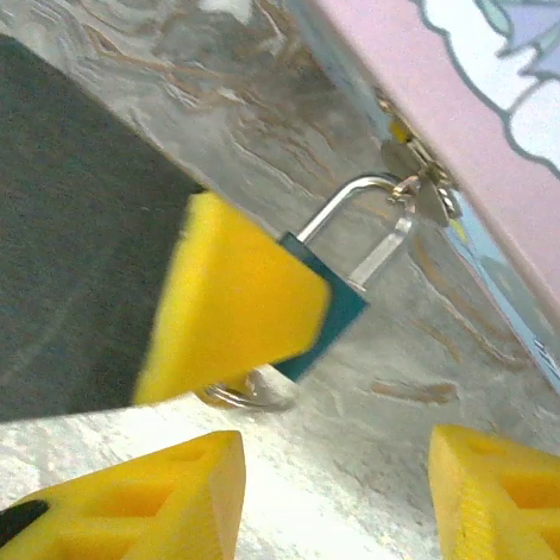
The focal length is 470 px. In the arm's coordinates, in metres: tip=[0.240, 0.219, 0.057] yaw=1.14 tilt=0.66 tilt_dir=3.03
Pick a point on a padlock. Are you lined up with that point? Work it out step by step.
Padlock: at (333, 314)
Going straight down, the gripper lands at: (372, 422)
Gap right in the picture ≈ -0.001 m
Gap up in the picture ≈ 0.028 m
Picture right, in the arm's axes = (cos(yaw), sin(yaw)) = (cos(1.14), sin(1.14)) = (0.418, 0.909)
Picture up, in the arm's axes = (-sin(yaw), cos(yaw)) = (-0.909, 0.418)
Move = gap right * picture right + gap up * picture up = -0.001 * (0.418, 0.909) + 0.028 * (-0.909, 0.418) = (-0.026, 0.011) m
New position = tip + move = (0.240, 0.219) + (-0.026, 0.011) = (0.214, 0.230) m
Length of the move = sqrt((-0.026)^2 + 0.011^2) = 0.028 m
Lined up (within 0.02 m)? 0.028 >= 0.02, so no
